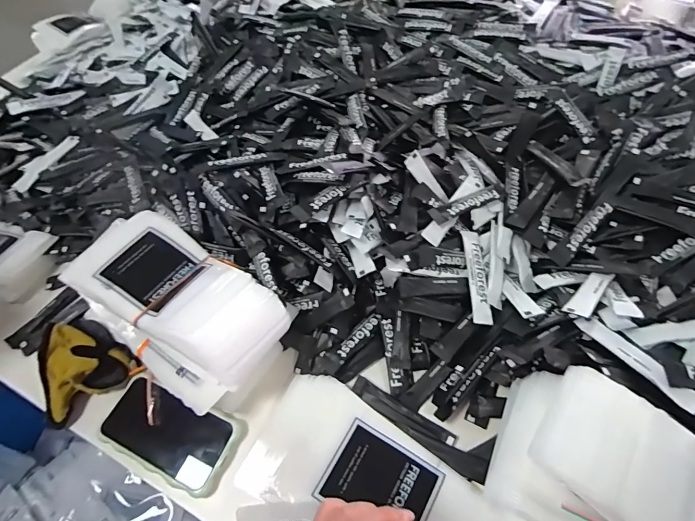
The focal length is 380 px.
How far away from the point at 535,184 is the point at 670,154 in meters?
0.168

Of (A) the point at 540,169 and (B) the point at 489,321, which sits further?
(A) the point at 540,169

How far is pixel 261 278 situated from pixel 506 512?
13.68 inches

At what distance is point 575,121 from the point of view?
52.9cm

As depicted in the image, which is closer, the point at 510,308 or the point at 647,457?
the point at 647,457

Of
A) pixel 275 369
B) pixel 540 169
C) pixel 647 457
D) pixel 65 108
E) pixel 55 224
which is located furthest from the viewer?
pixel 65 108

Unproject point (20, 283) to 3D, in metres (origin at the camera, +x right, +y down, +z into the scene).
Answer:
(-0.462, 0.032, 0.532)

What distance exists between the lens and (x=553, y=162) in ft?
1.657

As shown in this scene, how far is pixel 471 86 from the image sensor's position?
1.915 feet

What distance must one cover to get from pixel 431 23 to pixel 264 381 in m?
0.627

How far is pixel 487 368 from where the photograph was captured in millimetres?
413

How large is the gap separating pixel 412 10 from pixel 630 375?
656 millimetres

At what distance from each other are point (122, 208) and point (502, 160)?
566 millimetres

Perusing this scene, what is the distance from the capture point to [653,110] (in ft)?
1.772

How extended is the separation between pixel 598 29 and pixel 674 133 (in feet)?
0.829

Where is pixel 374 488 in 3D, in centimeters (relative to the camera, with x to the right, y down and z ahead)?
(2.7, 22.7, 37.4)

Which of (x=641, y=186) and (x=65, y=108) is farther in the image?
(x=65, y=108)

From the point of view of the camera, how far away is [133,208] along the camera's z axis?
1.777ft

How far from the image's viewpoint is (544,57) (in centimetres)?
60.5

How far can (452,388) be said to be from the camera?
413 mm

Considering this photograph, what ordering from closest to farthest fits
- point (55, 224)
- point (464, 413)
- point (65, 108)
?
point (464, 413) → point (55, 224) → point (65, 108)

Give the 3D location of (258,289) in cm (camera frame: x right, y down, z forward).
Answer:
(-9.8, 3.2, 41.5)

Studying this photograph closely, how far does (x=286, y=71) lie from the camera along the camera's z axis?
65.4cm
